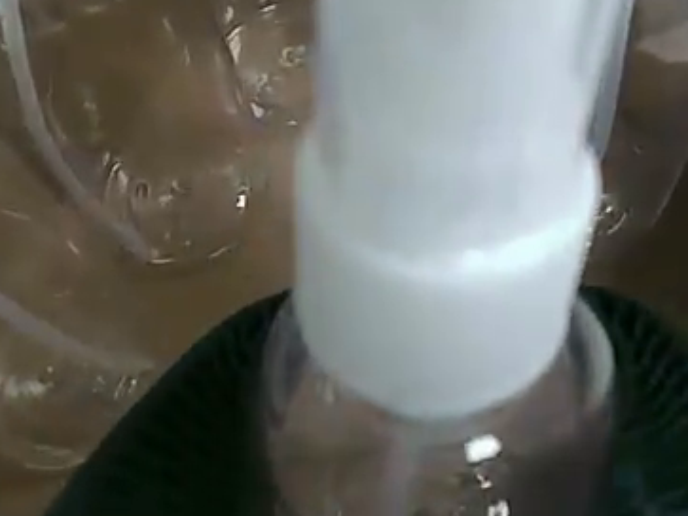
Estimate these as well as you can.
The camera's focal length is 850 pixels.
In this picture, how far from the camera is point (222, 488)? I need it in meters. Close to 0.09 meters.
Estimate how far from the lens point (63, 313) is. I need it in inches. 7 inches or so.
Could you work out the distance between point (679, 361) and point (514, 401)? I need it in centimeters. I'd say 2 centimeters.
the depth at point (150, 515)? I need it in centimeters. The depth is 9 centimeters.
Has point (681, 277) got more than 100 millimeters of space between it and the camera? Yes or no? Yes.
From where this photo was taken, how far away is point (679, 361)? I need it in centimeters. 10 centimeters or so.
